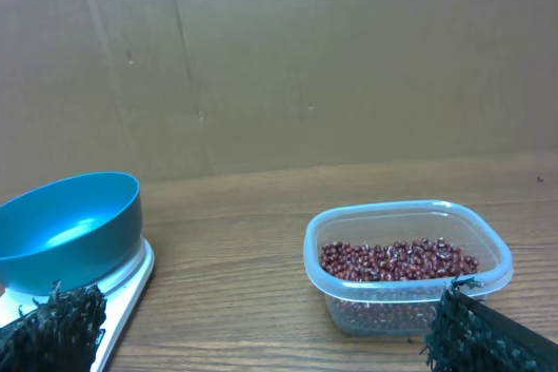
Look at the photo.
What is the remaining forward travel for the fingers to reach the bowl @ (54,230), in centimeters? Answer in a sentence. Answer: The forward offset of the bowl @ (54,230) from the gripper's fingertips along the approach axis is 27.8 centimeters.
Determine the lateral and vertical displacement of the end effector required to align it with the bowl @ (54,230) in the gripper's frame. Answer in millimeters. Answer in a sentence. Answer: The alignment correction needed for the bowl @ (54,230) in gripper coordinates is 267 millimeters to the left and 155 millimeters down.
